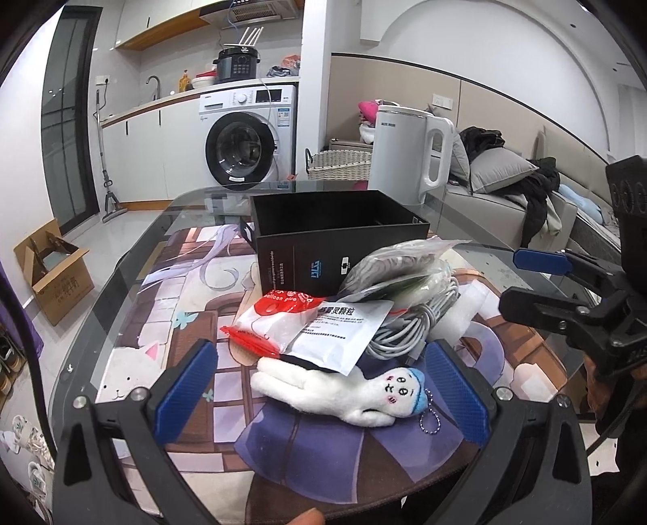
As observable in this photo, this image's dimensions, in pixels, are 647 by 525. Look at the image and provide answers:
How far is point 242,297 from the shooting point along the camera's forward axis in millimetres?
242

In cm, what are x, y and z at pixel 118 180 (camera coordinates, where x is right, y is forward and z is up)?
(-177.6, 152.5, 77.5)

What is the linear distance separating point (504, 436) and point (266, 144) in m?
1.415

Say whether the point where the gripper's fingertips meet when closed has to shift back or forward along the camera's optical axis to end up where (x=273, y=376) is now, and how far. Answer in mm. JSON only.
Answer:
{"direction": "forward", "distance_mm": 20}

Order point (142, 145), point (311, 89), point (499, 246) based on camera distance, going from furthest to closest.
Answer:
1. point (142, 145)
2. point (311, 89)
3. point (499, 246)

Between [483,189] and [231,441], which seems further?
[483,189]

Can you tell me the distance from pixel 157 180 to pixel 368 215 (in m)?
1.906

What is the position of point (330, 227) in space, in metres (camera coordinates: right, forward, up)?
(0.011, 0.339, 0.056)

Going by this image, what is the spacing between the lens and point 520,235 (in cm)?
117.4

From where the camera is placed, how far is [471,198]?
1.137 meters

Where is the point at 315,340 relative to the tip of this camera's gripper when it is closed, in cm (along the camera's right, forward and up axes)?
(-0.4, 4.1, -1.6)

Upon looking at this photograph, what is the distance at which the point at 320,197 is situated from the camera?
314 mm

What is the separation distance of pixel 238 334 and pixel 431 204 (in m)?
0.561

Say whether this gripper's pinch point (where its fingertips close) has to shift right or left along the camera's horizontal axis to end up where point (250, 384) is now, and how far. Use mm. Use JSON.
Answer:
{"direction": "left", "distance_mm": 52}

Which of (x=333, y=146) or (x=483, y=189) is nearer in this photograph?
(x=483, y=189)

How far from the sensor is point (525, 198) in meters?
1.115

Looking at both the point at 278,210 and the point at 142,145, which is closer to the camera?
the point at 278,210

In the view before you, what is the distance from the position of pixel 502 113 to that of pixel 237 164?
2183 millimetres

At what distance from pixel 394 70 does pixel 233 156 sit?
4.535 ft

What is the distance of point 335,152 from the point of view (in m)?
1.362

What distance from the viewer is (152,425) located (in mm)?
52

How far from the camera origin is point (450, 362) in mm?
86

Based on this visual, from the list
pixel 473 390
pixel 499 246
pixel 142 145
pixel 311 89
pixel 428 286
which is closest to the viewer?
pixel 473 390

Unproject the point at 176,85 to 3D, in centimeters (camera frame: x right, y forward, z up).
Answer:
(-131.7, 149.1, 165.7)

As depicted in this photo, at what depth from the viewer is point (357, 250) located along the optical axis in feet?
0.768

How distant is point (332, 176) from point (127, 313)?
108.6 centimetres

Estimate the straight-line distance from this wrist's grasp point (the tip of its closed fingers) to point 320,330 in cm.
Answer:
5.1
